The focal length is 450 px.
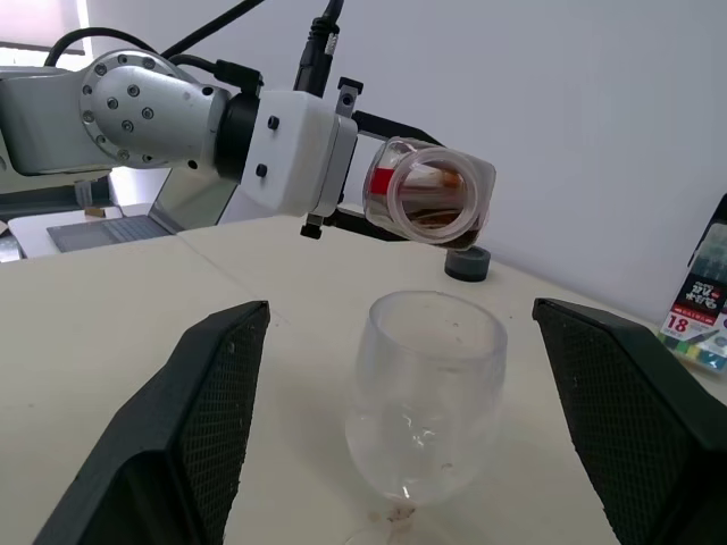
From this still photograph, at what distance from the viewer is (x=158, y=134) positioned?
23.5cm

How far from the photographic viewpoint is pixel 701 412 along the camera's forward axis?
0.06 meters

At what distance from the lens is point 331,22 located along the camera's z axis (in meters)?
0.22

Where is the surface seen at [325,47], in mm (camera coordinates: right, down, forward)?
(-16, -112, 222)

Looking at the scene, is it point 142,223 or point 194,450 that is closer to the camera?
point 194,450

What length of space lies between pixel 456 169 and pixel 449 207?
1.6 cm

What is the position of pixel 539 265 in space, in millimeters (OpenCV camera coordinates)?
(281, -11, 691)

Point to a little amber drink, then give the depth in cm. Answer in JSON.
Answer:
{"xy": [437, 216], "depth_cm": 19.9}

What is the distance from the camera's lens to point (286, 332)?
1.577 feet

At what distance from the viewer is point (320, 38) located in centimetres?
22.0

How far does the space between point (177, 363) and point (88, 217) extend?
1.07m

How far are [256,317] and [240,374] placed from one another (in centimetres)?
1.5

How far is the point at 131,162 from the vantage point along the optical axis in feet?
0.81

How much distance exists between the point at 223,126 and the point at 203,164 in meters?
0.02

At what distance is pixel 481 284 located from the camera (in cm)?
64.5

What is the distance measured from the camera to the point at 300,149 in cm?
18.3

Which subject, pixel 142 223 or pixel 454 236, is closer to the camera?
pixel 454 236

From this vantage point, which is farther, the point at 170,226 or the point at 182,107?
the point at 170,226
